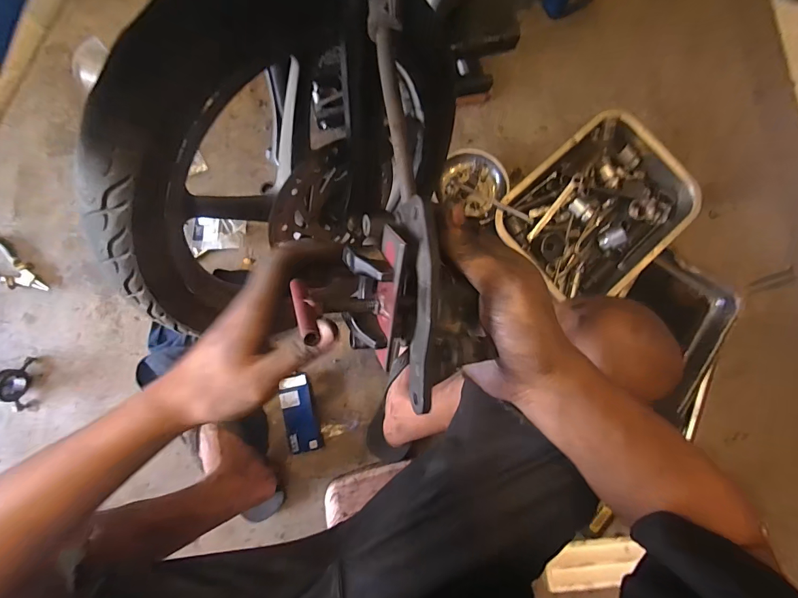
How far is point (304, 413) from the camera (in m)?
0.67
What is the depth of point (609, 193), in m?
0.70
